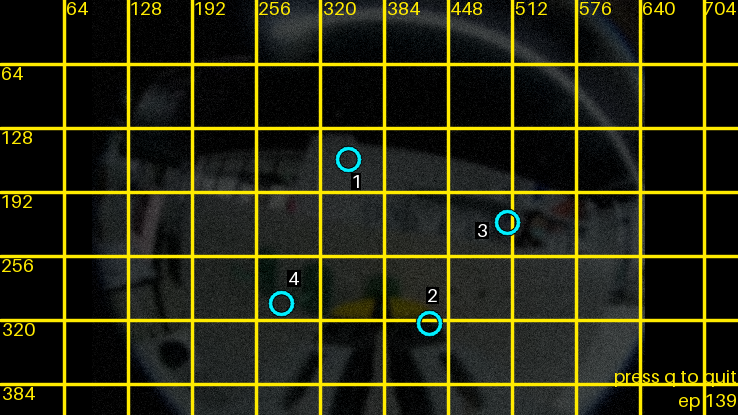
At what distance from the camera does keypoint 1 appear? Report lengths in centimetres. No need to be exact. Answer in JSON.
{"estimate_cm": 272}
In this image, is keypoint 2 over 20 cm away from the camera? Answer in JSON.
{"estimate": false}
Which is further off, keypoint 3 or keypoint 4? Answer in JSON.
{"estimate": "keypoint 3"}
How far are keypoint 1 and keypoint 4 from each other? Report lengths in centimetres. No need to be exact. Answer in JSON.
{"estimate_cm": 277}
